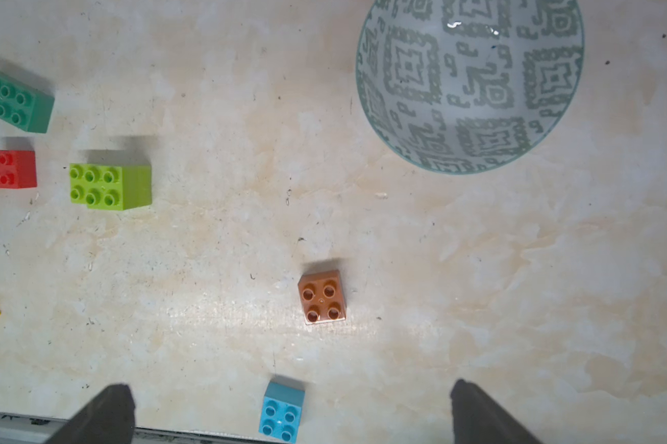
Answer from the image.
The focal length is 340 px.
Q: Determine if the patterned bowl at [471, 46] sits right or left of the blue brick at [284, 399] in the picture.
A: right
Q: After the gripper moves 20 cm in its pointing direction, are the fingertips short of the point level with the blue brick at [284, 399]?
A: no
Q: Hey, in this wrist-cam shot, is the blue brick at [284, 399] down or up from the patterned bowl at [471, 46]?
A: down
